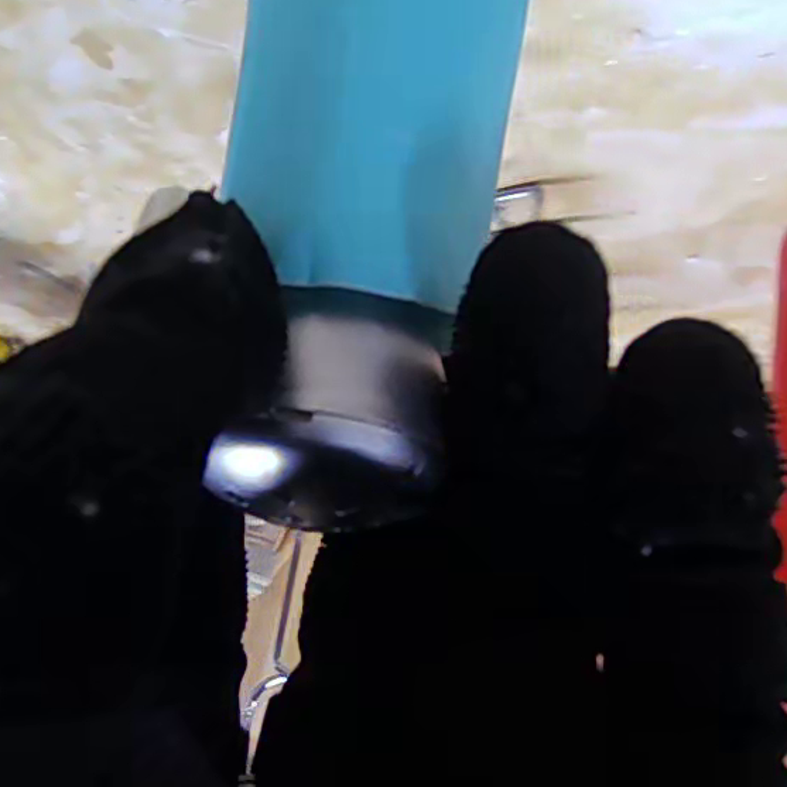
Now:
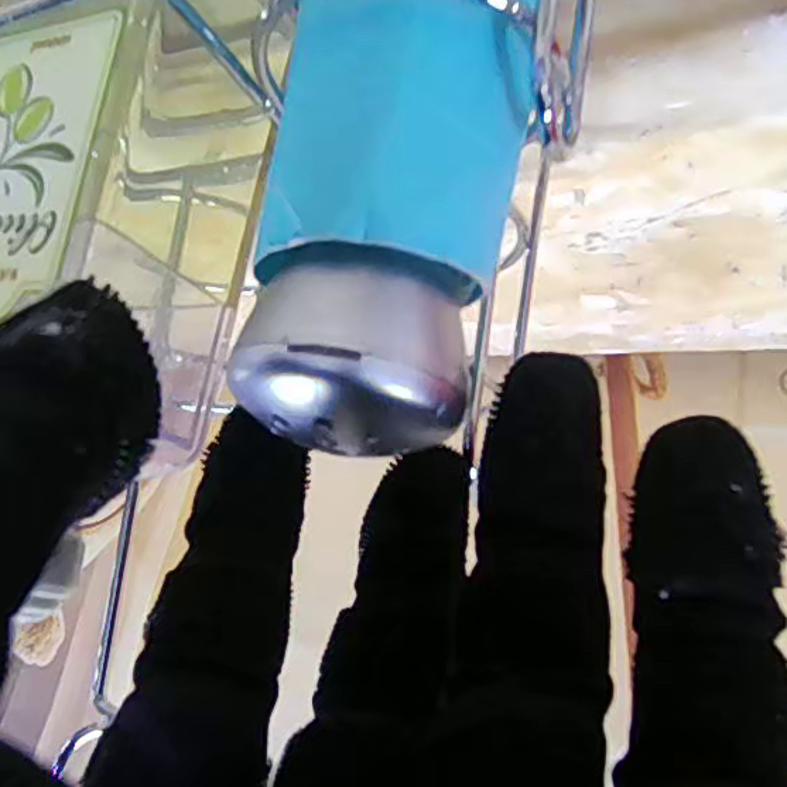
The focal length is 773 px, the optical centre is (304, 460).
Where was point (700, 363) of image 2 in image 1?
hidden
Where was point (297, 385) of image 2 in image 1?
moved
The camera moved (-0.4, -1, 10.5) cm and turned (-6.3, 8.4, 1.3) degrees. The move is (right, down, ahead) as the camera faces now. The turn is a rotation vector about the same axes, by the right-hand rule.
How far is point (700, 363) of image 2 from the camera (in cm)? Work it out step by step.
In image 1: hidden, so can't triangulate
Depth by eye ≈ 33.5 cm
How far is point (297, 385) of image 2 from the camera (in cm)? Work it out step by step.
In image 1: it moved, so can't triangulate
Depth by eye ≈ 11.3 cm
